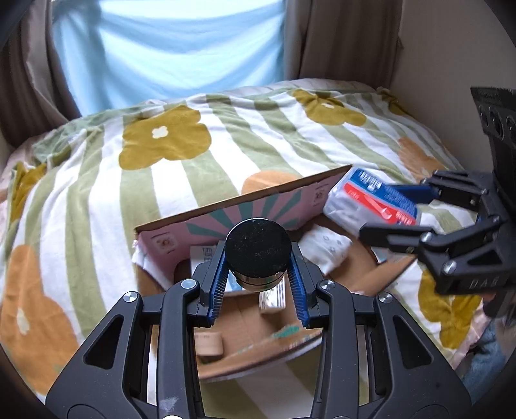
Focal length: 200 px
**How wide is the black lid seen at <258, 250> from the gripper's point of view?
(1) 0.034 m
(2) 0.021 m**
(1) 0.034 m

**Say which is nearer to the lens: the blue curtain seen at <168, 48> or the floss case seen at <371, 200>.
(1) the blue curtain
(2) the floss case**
(2) the floss case

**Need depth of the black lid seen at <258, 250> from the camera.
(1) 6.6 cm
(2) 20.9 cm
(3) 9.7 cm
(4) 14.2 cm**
(3) 9.7 cm

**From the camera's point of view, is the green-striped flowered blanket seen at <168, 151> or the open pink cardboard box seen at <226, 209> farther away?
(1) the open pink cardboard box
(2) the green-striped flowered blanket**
(2) the green-striped flowered blanket

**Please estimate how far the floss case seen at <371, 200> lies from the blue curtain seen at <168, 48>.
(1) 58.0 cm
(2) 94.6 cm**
(2) 94.6 cm

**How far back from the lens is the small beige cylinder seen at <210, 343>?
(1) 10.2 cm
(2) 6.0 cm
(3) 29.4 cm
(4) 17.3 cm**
(4) 17.3 cm

